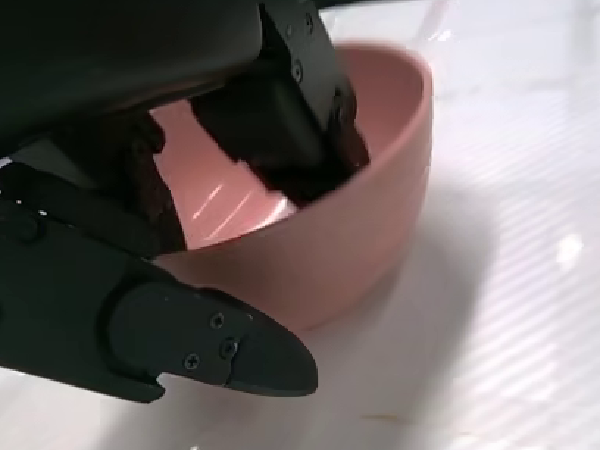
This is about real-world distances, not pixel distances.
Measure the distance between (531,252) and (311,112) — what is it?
9.8 centimetres

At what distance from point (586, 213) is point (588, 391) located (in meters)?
0.07

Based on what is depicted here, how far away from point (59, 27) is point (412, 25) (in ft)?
1.23

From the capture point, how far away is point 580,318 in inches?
6.18

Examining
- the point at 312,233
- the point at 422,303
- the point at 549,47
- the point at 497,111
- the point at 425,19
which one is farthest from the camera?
the point at 425,19

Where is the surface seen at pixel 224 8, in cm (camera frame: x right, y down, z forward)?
(-1.1, -3.1, 8.3)

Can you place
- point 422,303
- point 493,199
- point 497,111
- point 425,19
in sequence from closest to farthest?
point 422,303 < point 493,199 < point 497,111 < point 425,19

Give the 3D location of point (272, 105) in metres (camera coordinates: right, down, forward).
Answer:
(-0.006, -0.024, 0.117)

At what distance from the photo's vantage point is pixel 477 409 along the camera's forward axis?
0.469ft

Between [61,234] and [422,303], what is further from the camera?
[422,303]

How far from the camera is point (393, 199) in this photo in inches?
5.79

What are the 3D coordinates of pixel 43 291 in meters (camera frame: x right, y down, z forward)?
(-0.038, 0.010, 0.084)

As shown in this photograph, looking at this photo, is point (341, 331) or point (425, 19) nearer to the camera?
point (341, 331)

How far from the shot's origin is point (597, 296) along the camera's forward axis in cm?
16.2

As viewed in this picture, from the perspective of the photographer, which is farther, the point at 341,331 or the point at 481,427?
the point at 341,331

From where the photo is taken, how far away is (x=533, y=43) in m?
0.32

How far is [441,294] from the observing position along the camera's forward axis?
0.18 meters

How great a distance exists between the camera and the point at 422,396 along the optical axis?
151mm

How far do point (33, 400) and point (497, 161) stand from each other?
19.2 centimetres

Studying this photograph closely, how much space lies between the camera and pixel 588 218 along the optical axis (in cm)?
18.9

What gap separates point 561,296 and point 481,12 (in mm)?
279

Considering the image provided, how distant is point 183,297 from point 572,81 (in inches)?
9.20

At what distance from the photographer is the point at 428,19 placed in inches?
15.92
